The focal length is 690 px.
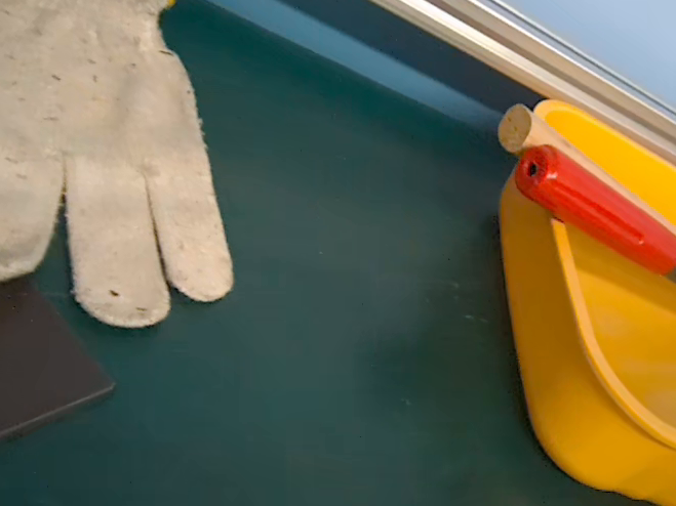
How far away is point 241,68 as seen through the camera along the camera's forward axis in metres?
0.417

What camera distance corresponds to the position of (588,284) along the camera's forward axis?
42.3 cm

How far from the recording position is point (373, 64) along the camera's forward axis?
0.474 m

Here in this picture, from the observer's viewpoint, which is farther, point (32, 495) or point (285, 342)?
point (285, 342)

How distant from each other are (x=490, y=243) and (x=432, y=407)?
0.131 m

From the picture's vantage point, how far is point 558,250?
1.035ft

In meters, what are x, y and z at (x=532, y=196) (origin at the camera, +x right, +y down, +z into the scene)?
(0.090, -0.025, 0.316)

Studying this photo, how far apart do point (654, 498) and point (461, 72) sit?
29.0cm

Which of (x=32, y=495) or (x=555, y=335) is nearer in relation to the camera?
(x=32, y=495)

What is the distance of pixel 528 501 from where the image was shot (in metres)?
0.294

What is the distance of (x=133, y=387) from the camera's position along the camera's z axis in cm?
26.8

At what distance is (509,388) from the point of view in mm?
335

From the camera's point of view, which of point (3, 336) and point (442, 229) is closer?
point (3, 336)

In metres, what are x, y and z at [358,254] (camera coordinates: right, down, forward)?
(0.013, 0.002, 0.357)

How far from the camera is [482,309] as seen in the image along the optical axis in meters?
0.366

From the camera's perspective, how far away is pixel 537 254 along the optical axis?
0.340m

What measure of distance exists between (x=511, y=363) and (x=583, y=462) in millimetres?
69

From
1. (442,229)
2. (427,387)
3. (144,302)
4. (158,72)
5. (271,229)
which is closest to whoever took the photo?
(144,302)

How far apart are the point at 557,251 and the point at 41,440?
0.680ft

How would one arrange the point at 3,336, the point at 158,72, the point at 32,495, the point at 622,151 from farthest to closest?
the point at 622,151 > the point at 158,72 > the point at 3,336 > the point at 32,495

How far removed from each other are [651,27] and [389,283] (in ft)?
0.902

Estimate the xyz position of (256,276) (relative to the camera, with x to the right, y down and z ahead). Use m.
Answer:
(-0.030, 0.011, 0.322)

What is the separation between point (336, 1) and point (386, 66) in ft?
0.160
